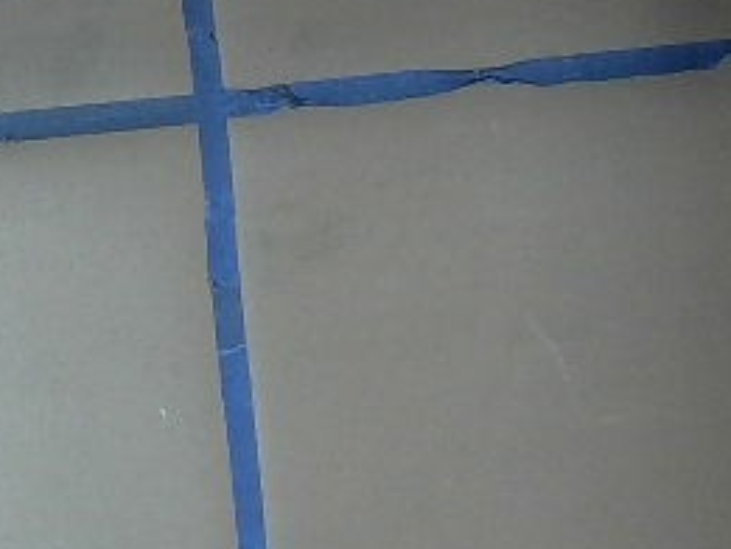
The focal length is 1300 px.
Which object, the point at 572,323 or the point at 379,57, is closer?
the point at 379,57

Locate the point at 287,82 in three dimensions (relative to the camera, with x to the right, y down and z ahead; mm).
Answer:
(-26, -64, 432)

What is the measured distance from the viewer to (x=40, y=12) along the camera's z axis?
417 millimetres

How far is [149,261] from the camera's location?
441 mm

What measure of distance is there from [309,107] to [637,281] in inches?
5.06

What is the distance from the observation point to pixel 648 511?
48.1 centimetres

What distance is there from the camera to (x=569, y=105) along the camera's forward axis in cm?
44.5

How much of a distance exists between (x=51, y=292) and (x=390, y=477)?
0.440ft

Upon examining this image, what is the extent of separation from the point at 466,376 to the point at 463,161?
0.075 meters

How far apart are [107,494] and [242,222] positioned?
0.348ft

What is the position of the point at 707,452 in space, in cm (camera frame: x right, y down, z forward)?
(11.9, 6.1, 47.9)

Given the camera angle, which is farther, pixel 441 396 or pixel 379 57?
pixel 441 396

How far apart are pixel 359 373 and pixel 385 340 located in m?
0.015

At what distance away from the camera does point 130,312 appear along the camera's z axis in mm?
444

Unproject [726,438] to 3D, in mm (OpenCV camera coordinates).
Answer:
(125, 56, 478)

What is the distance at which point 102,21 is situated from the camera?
42.0cm

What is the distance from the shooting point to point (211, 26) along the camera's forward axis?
16.73 inches

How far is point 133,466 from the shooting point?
457 mm

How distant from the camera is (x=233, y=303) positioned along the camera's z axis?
1.470 ft

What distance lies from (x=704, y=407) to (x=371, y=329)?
0.120 meters
